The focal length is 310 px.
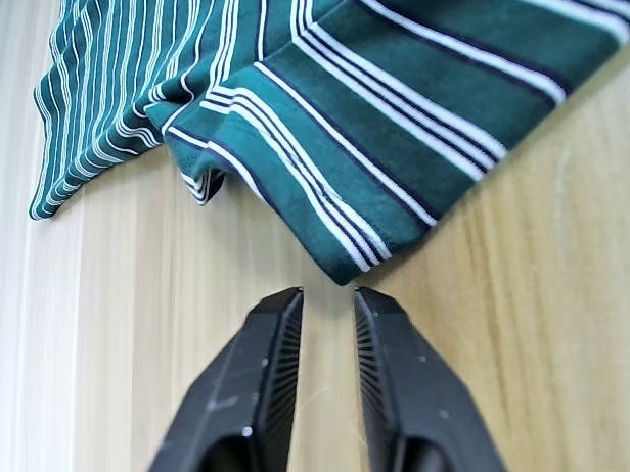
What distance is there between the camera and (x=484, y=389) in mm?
80

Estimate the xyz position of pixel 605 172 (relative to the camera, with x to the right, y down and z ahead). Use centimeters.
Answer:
(6.8, -1.5, 7.1)

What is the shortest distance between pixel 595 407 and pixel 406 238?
0.195 ft

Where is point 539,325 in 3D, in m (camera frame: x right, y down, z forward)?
(0.057, 0.023, 0.075)

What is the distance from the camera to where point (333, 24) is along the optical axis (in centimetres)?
10.1

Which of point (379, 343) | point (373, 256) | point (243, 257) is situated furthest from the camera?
point (243, 257)

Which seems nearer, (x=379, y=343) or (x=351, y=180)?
(x=379, y=343)

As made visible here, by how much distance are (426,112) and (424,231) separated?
3.2cm

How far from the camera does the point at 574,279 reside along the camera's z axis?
72 millimetres

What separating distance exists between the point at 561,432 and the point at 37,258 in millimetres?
395

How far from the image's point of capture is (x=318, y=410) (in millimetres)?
109

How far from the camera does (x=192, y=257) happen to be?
164 mm

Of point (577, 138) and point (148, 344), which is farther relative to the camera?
point (148, 344)

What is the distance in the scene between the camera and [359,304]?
0.270ft

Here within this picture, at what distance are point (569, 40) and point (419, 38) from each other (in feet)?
0.11

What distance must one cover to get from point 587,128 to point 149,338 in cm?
21.0

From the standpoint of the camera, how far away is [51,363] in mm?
253

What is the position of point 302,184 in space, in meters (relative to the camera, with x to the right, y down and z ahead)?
(-0.004, -0.016, 0.098)

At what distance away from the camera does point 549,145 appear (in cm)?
7.8

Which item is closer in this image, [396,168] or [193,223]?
[396,168]

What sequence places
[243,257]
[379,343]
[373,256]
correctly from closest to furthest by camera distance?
1. [379,343]
2. [373,256]
3. [243,257]

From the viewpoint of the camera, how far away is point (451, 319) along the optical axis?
0.284 feet

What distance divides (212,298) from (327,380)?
0.07 meters
